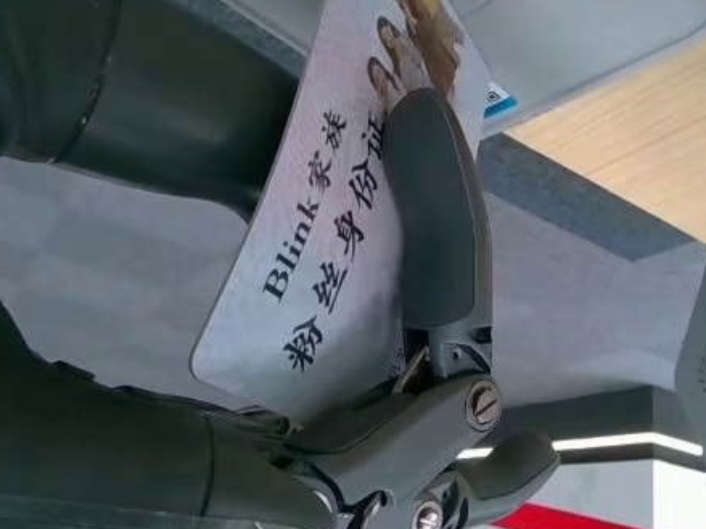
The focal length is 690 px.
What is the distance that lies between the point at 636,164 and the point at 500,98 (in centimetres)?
8.8

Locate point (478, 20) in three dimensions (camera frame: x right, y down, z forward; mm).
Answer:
(25, -49, 138)

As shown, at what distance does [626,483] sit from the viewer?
10.189 ft

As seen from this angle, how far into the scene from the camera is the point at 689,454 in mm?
3136

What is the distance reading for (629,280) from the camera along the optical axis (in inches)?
82.30

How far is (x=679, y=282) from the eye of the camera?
2049 millimetres

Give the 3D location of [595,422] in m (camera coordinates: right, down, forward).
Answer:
(1.227, 0.795, 3.363)

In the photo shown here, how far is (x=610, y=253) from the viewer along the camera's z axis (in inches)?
76.57

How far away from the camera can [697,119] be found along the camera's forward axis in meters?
0.20

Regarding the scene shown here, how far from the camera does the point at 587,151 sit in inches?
8.71

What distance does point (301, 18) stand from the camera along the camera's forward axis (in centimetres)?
15.0

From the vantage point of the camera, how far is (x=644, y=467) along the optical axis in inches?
120.69

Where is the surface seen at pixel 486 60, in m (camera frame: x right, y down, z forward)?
(0.029, -0.044, 0.148)
